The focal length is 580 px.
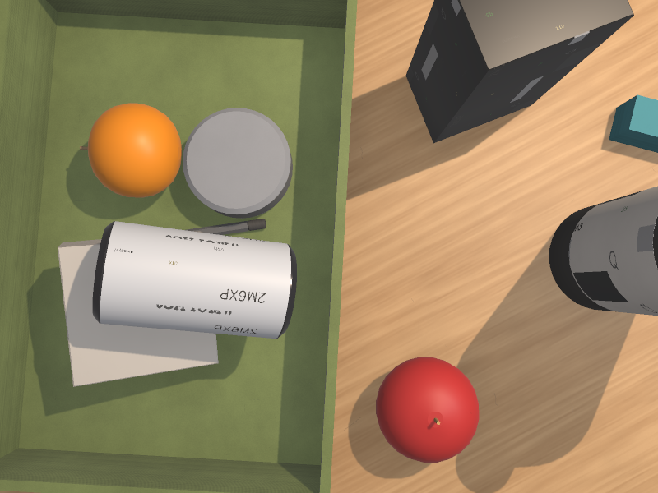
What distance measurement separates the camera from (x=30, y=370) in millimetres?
475

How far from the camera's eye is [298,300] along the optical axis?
47.9cm

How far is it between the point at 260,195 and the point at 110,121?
12.0cm

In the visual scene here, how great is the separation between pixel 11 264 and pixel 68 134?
0.390 feet

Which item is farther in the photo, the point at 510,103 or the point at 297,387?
the point at 297,387

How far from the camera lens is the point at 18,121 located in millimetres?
443

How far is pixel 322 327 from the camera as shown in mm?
478

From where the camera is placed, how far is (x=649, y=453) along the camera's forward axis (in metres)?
0.475

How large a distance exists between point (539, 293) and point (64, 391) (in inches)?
15.76

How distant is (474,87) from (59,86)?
347mm

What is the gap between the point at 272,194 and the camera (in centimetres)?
45.1

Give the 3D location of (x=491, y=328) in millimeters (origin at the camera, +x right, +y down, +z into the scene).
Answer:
(135, 68, 481)

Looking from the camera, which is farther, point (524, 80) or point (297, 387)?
point (297, 387)

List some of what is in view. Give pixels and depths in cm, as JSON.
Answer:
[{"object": "can", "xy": [193, 281], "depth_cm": 35.4}, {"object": "box", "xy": [502, 55], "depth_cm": 32.5}]

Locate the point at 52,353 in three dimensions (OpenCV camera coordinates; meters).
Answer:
(-0.227, 0.088, 0.476)

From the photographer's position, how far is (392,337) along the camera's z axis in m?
0.480

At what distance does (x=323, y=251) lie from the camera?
48.2 centimetres

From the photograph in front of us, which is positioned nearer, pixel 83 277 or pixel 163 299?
pixel 163 299
